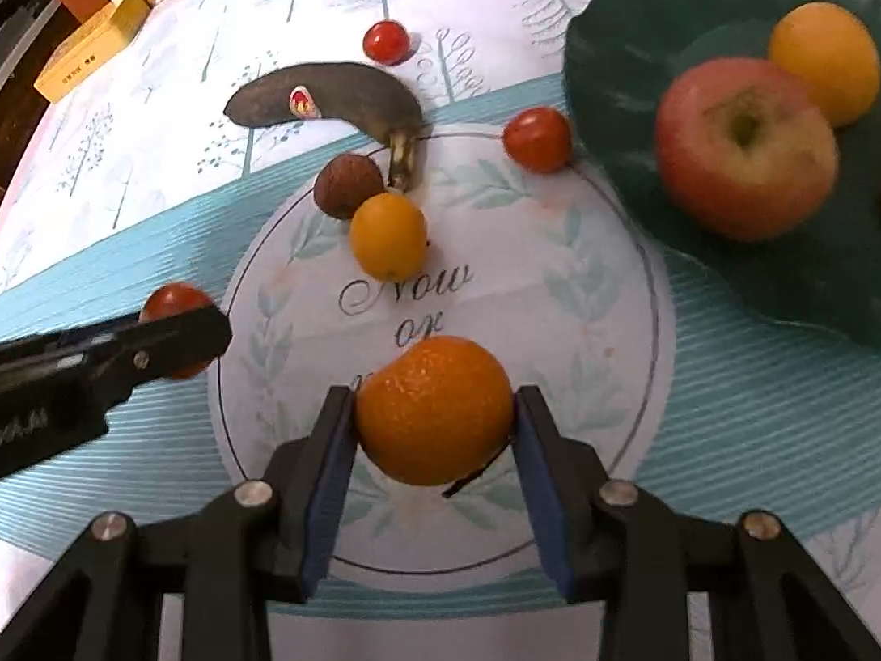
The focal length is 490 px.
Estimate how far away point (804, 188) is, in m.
0.118
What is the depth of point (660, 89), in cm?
20.1
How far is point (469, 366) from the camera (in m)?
0.110
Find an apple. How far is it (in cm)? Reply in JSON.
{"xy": [747, 157], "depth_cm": 12.4}
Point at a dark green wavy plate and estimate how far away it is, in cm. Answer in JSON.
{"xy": [824, 288], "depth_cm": 13.3}
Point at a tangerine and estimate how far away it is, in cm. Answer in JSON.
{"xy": [433, 416], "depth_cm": 10.4}
